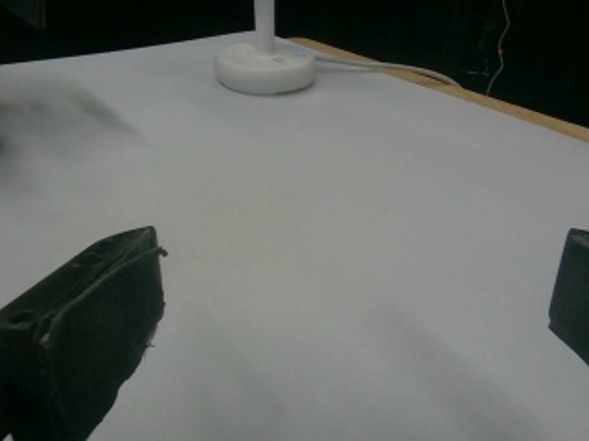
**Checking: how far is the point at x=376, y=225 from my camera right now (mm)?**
260 mm.

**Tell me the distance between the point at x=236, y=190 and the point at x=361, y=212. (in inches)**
3.5 in.

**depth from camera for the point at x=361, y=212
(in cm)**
27.1 cm.

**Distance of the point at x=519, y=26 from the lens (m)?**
1.207 m.

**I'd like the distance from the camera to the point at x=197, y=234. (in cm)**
24.9 cm.

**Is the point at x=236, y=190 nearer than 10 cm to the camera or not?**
Nope.

